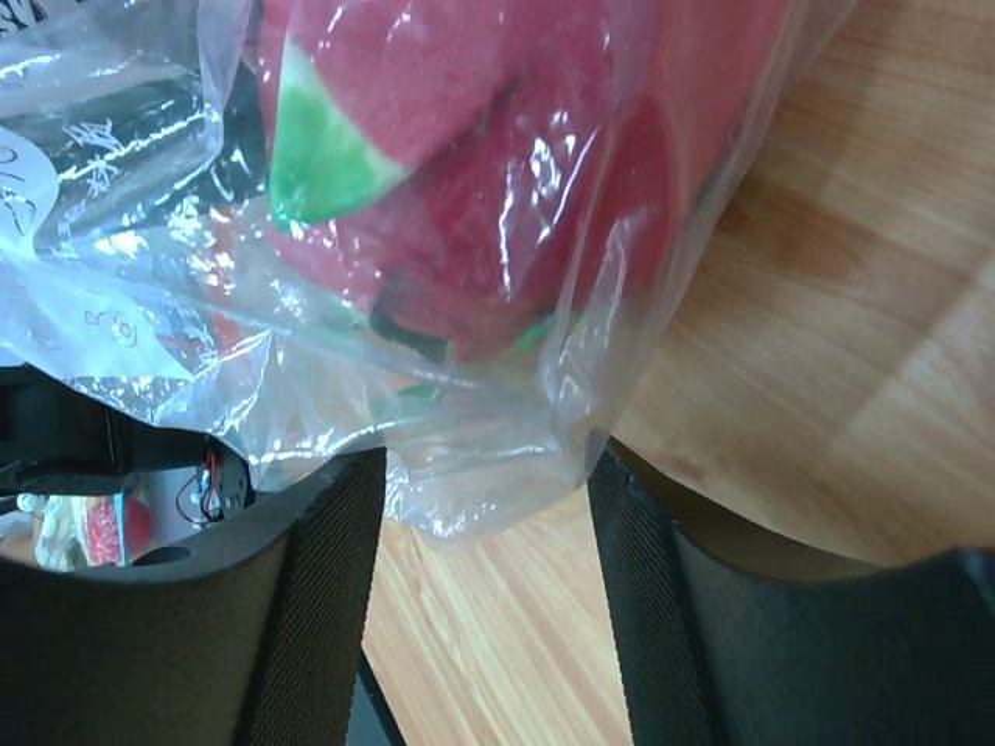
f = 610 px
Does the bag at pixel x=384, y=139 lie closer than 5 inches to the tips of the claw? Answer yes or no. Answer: yes
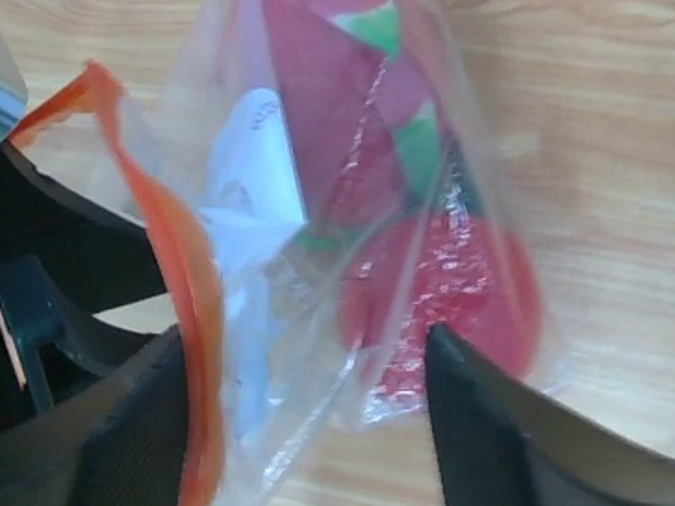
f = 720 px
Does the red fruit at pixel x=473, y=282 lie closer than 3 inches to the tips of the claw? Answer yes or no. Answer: no
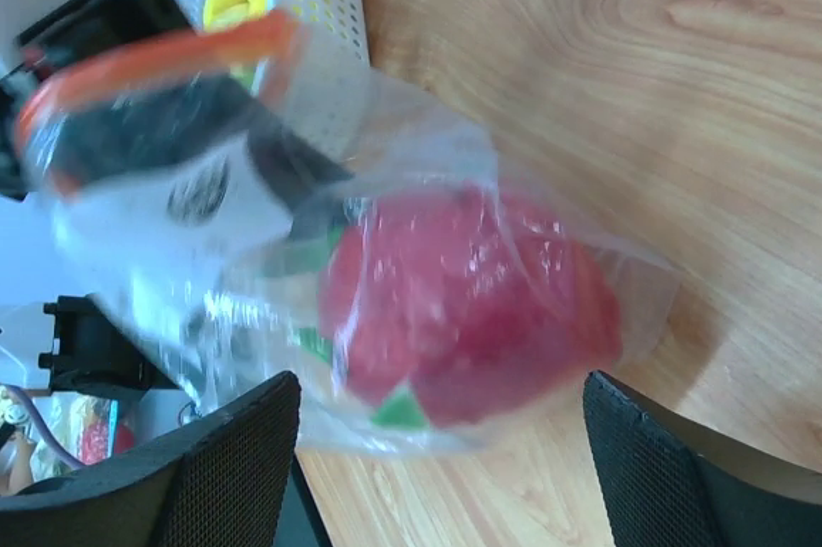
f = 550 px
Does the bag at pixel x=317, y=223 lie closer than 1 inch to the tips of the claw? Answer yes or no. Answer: no
